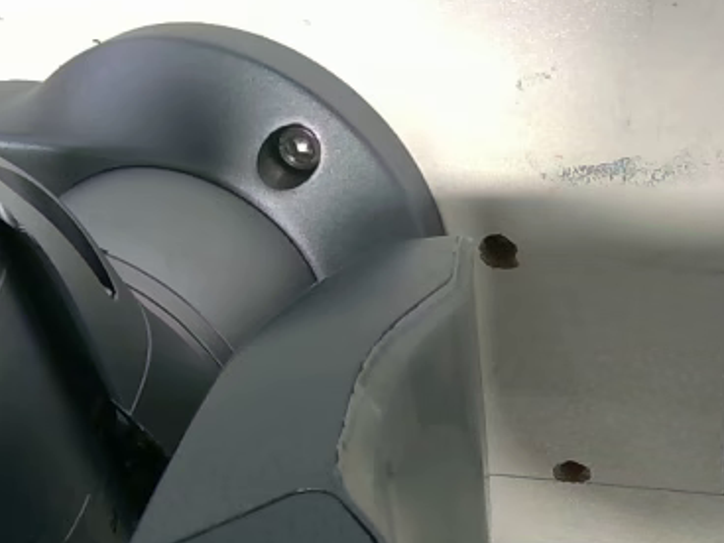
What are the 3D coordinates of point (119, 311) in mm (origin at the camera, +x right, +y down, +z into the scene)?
(-37, 6, 123)

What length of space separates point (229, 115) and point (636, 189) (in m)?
0.08

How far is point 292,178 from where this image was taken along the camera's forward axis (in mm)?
163

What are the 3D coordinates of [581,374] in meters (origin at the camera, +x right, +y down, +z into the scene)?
(0.054, 0.025, 0.182)

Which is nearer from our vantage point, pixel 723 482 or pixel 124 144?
pixel 124 144

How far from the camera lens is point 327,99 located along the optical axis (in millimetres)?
158

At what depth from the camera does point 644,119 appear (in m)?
0.14

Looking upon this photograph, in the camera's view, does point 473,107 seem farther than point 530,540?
No

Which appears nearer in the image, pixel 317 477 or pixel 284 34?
pixel 317 477

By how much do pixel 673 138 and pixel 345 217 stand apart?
6.8 cm

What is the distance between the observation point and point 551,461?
0.660ft

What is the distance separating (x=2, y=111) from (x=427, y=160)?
0.09 meters

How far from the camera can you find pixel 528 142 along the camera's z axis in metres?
0.16

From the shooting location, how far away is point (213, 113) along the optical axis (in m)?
0.16

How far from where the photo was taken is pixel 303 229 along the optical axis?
6.44 inches

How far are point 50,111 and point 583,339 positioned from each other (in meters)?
0.13

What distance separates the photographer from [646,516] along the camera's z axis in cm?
20.0

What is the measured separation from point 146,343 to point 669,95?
104 mm

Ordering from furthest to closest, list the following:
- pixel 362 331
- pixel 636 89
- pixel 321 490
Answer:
pixel 636 89 → pixel 362 331 → pixel 321 490

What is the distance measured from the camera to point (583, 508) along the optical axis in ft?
0.68

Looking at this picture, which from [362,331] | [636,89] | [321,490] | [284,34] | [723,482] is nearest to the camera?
[321,490]

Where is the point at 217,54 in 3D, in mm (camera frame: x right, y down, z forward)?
(-28, -43, 160)
